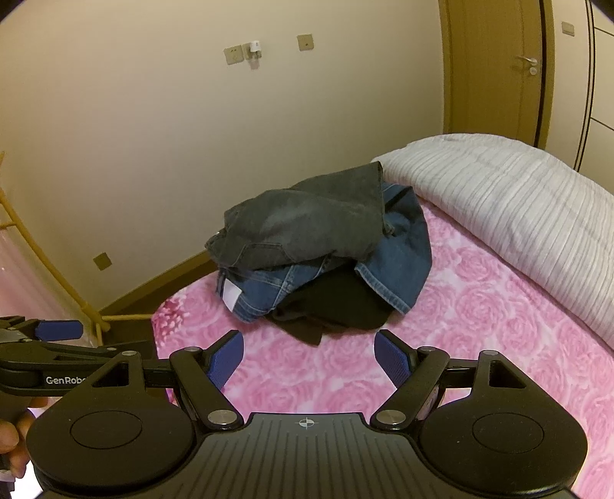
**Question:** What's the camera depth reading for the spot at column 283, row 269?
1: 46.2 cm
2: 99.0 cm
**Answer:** 1

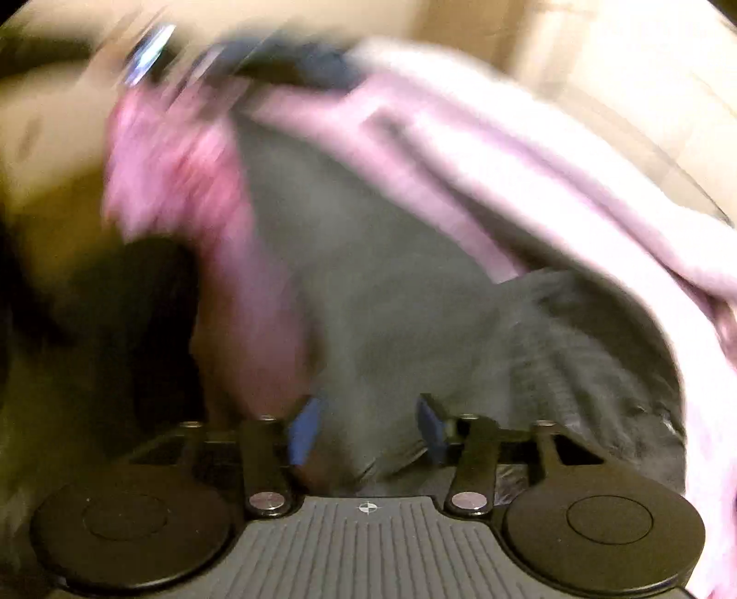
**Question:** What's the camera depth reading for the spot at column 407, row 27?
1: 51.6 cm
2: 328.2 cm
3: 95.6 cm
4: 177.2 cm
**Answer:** 4

